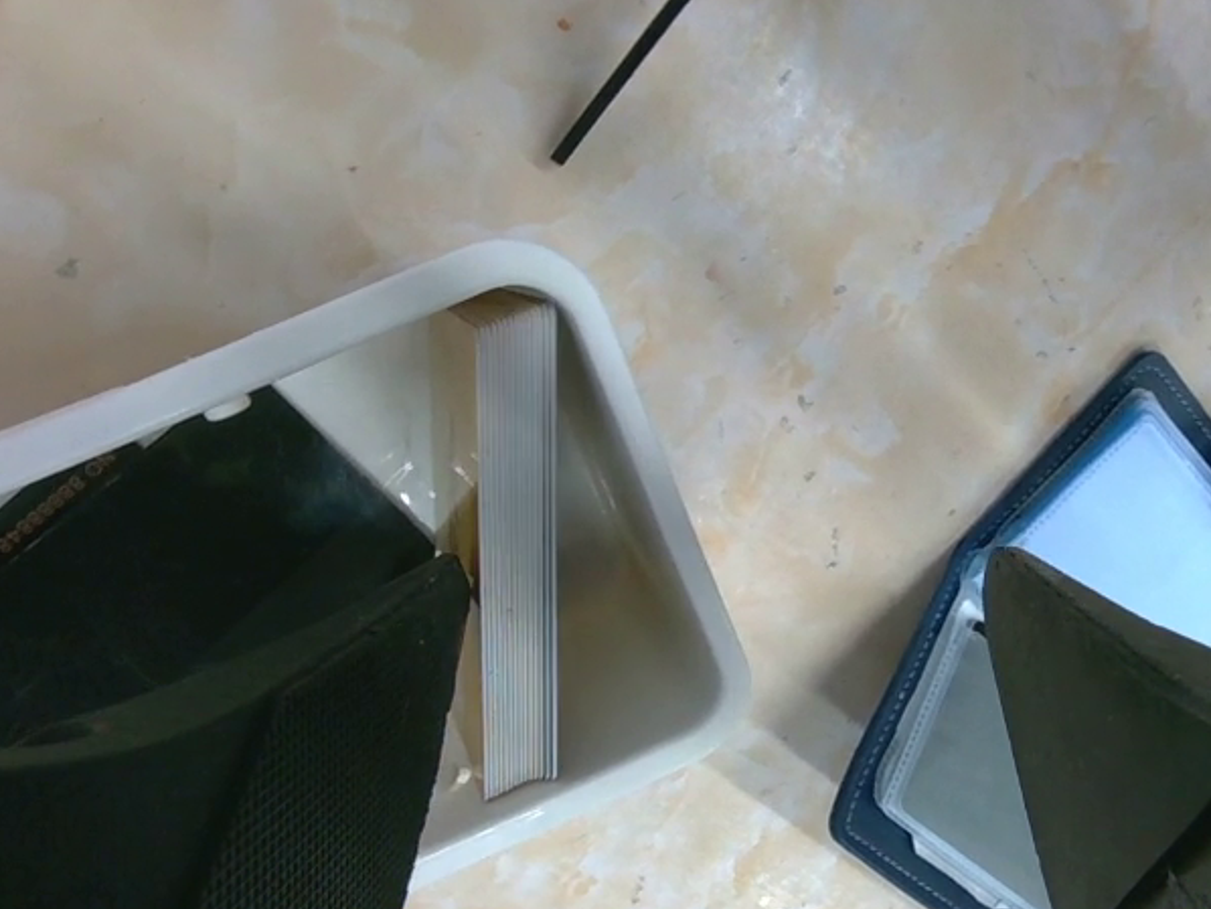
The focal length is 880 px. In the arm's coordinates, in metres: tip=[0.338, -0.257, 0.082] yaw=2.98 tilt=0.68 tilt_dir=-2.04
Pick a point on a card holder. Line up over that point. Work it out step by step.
Card holder: pixel (1161, 507)
Going straight down, the gripper lands at: (727, 565)
Offset right in the picture ≈ 0.136 m
Offset up in the picture ≈ -0.014 m (as if seen from straight overhead; perspective puts the point's pixel above the landing spot)
Picture right, in the arm's axes = (cos(yaw), sin(yaw)) = (cos(2.98), sin(2.98)) = (-0.987, 0.161)
Picture up, in the arm's axes = (-sin(yaw), cos(yaw)) = (-0.161, -0.987)
Move = offset right × picture right + offset up × picture up = 0.136 × (-0.987, 0.161) + (-0.014) × (-0.161, -0.987) = (-0.132, 0.036) m
Goal = tip + move = (0.338, -0.257) + (-0.132, 0.036) = (0.206, -0.221) m
Distance to move = √((-0.132)² + 0.036²) = 0.137 m
Lined up already (within 0.02 m)? 0.137 ≥ 0.02, so no
